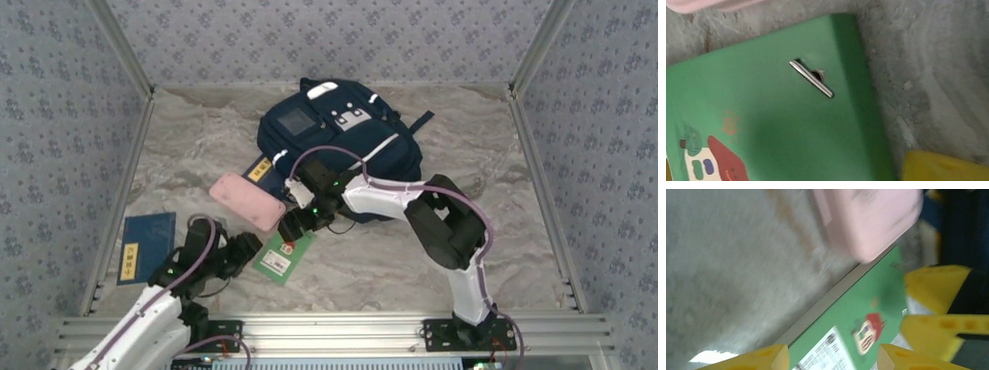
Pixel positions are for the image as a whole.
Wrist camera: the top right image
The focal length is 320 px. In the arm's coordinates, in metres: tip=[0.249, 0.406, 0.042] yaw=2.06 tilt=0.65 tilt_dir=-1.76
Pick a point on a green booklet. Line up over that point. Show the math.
Green booklet: pixel (781, 137)
Spot straight below the gripper: (796, 160)
Gap right in the image ≈ -0.004 m
Gap up in the image ≈ 0.007 m
Image right, in the arm's axes = (cos(yaw), sin(yaw)) = (cos(2.06), sin(2.06)) = (-0.470, 0.883)
Image up, in the arm's axes = (-sin(yaw), cos(yaw)) = (-0.883, -0.470)
Move = gap right · image right + gap up · image up = -0.004 · (-0.470, 0.883) + 0.007 · (-0.883, -0.470) = (-0.004, -0.007) m
Target = tip + move = (0.249, 0.406) + (-0.004, -0.007) = (0.245, 0.399) m
Distance to move = √((-0.004)² + (-0.007)²) = 0.008 m
Lined up before moving (within 0.02 m)? 0.008 < 0.02, so yes
